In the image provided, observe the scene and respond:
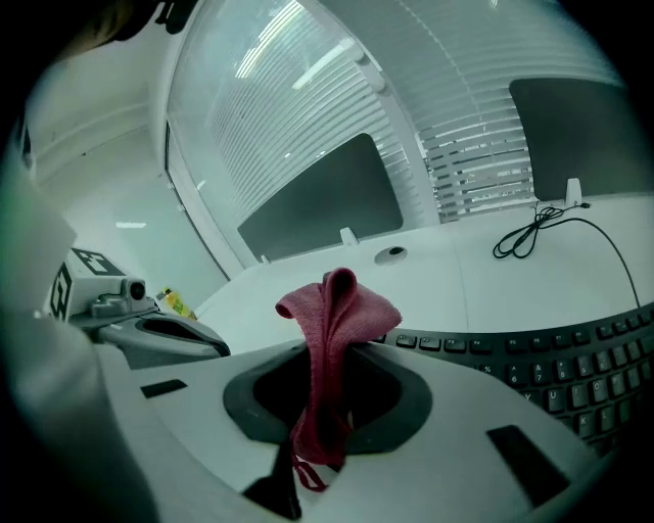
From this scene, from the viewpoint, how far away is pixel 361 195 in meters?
0.359

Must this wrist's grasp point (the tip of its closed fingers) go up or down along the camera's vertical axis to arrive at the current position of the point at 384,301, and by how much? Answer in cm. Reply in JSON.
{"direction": "up", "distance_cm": 2.6}

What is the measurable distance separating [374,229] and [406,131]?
24.4 cm

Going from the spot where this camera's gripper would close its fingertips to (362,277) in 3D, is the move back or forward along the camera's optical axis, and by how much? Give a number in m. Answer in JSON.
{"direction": "forward", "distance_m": 0.182}

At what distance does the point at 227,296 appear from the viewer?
2.104 feet

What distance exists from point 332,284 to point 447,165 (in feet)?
1.218

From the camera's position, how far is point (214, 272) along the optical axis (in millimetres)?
1655

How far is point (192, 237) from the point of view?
1.504 meters

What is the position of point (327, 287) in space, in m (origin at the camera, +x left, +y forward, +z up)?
(0.001, 0.101, -0.017)

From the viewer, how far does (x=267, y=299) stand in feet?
1.317

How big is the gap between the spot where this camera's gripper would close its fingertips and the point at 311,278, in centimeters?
28.7

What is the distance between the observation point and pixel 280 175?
1.661 feet

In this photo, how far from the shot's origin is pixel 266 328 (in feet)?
0.938

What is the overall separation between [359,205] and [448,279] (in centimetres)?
27.4

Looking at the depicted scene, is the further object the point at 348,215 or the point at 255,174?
the point at 255,174

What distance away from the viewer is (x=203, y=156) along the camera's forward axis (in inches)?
26.22

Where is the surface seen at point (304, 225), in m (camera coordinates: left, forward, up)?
(0.085, 0.511, 0.127)

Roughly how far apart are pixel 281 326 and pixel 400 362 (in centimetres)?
24.8

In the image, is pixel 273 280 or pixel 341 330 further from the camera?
pixel 273 280

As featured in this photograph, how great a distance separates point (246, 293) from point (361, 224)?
0.478 metres

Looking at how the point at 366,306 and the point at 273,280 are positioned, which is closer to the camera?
the point at 366,306

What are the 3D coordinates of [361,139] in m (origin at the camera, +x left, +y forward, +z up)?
(-0.070, 0.281, 0.269)

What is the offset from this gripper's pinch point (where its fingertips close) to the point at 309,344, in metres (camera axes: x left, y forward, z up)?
(0.005, -0.022, 0.004)

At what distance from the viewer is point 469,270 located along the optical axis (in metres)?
0.170

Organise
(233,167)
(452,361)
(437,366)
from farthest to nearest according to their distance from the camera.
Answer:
(233,167) > (452,361) > (437,366)

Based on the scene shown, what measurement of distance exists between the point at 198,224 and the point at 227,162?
4.617ft

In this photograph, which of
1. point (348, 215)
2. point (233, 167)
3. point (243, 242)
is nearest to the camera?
point (348, 215)
